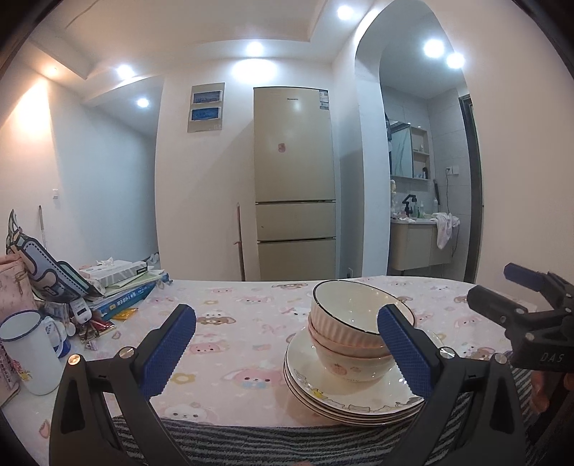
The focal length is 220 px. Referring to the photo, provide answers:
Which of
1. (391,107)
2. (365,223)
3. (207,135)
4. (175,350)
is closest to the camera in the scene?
(175,350)

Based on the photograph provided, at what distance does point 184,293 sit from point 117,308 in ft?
0.638

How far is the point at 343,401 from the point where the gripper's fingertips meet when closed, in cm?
14.9

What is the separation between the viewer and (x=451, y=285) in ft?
1.666

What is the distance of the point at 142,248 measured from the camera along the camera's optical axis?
10.377ft

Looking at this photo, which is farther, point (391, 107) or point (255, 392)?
point (391, 107)

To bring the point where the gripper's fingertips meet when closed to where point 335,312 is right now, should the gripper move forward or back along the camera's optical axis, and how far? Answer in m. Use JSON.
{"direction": "forward", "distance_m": 0.102}

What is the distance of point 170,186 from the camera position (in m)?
1.698

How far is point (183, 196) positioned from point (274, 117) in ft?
3.369

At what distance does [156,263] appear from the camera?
131.98 inches

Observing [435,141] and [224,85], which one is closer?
[224,85]

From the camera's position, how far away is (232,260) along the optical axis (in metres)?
1.861

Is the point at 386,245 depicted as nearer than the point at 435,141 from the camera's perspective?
Yes

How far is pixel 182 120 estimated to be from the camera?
1.606 metres

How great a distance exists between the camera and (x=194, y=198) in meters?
1.746

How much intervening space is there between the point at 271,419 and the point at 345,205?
5.995 ft

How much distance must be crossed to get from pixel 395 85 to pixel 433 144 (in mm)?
798

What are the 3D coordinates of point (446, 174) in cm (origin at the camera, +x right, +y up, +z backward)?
(171.6, 73.2, -182.9)

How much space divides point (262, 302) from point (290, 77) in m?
2.084

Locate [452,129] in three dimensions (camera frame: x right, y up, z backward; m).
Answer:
(1.747, 1.192, -1.603)

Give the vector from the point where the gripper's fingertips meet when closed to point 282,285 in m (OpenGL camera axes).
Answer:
(-0.012, -0.085, -0.470)

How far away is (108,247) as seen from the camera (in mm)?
2249

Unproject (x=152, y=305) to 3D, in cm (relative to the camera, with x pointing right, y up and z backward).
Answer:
(-32.3, -15.2, -44.3)

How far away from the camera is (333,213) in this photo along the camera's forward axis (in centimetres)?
142.1

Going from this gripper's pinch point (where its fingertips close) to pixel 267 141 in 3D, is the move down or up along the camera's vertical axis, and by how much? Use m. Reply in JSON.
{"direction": "up", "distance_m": 0.669}

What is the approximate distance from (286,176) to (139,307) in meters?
1.135

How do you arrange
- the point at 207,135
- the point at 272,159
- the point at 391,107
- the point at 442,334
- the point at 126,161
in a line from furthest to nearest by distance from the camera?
1. the point at 126,161
2. the point at 391,107
3. the point at 207,135
4. the point at 272,159
5. the point at 442,334
